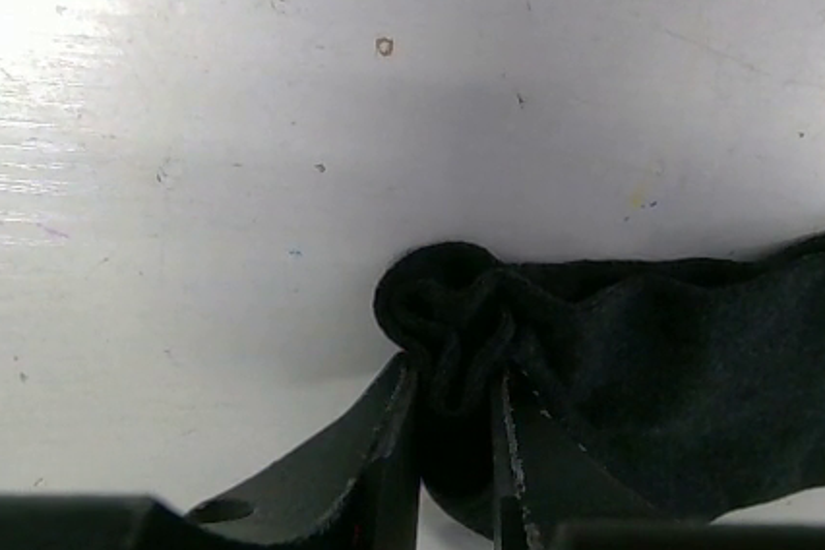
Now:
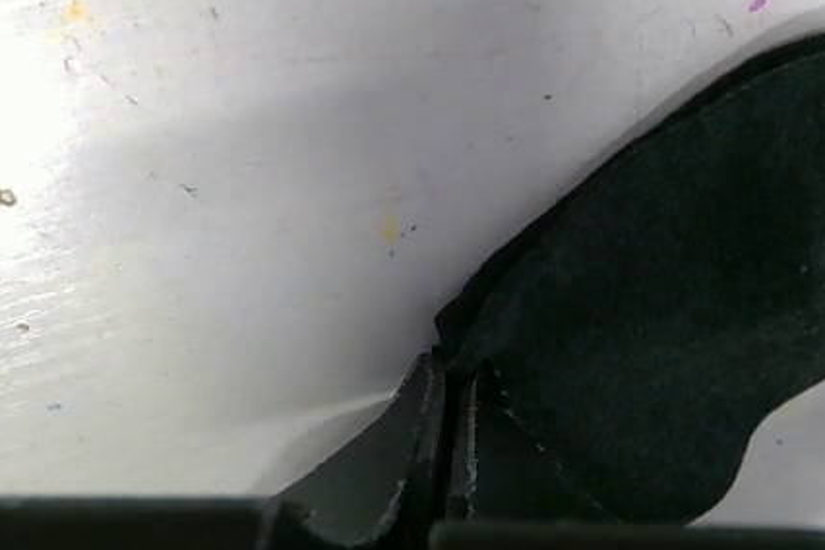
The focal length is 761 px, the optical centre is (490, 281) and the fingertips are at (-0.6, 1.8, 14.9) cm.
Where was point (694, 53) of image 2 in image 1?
out of view
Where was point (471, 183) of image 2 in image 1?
[712, 183]
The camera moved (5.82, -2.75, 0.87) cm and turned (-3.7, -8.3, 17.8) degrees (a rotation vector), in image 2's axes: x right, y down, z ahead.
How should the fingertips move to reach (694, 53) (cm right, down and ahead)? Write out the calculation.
Match in image 1: out of view, so can't triangulate
Depth by eye ≈ 13.1 cm
Right of the camera = (x - centre x) × depth / focal length = (694 - 490) × 13.1 / 761 = 3.5 cm
Down from the camera = (y - centre y) × depth / focal length = (53 - 281) × 13.1 / 761 = -3.9 cm
Offset = (right, down, depth) - fingertips = (3.5, -3.9, 13.1) - (-0.6, 1.8, 14.9) = (4.1, -5.7, -1.8) cm
Between the fingers? no
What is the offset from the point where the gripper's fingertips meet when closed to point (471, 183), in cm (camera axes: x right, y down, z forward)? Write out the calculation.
Match in image 1: (712, 183)
Lens distortion: small
With the camera's turn undone = (712, 183) rotated by (3.7, 8.3, -17.8) degrees = (788, 41)
Shift in x = 788 - 471 = 317 px
Pixels from centre = 788 - 490 = 298 px
Depth = (focal length × move right - pixels from centre × move ahead) / shift = (761 × 5.82 - 298 × 0.87) / 317 = (4429.02 - 259.26) / 317 = 4169.76 / 317 = 13.2 cm
Right of the camera = (x - centre x) × depth / focal length = (471 - 490) × 13.2 / 761 = -0.3 cm
Down from the camera = (y - centre y) × depth / focal length = (183 - 281) × 13.2 / 761 = -1.7 cm
Offset = (right, down, depth) - fingertips = (-0.3, -1.7, 13.2) - (-0.6, 1.8, 14.9) = (0.3, -3.5, -1.7) cm
Between the fingers? no
